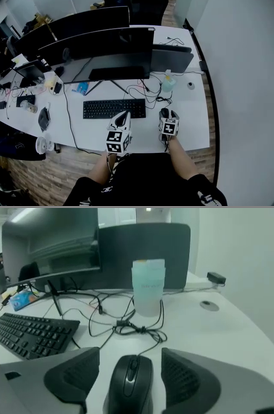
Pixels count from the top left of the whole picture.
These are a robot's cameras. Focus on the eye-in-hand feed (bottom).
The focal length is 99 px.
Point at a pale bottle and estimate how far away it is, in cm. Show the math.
Pixel: (147, 288)
Endpoints: (133, 288), (163, 287)
Apparent span = sqrt((163 - 133)**2 + (288 - 287)**2) = 30 px
True span ~ 7.1 cm
Depth = focal length * true span / apparent span = 99 * 7.1 / 30 = 23.4 cm
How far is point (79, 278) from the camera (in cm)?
41.6
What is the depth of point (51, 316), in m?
0.291
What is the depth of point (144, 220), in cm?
250.9
